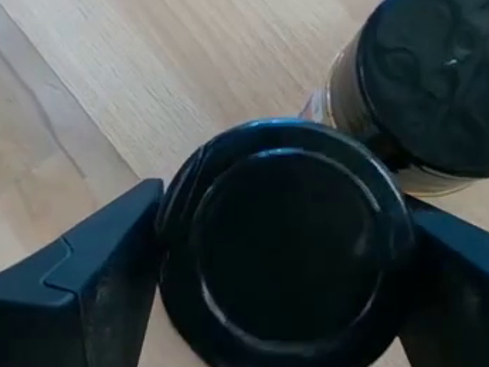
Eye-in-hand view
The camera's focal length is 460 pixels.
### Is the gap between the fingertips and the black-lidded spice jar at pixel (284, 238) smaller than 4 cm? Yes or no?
Yes.

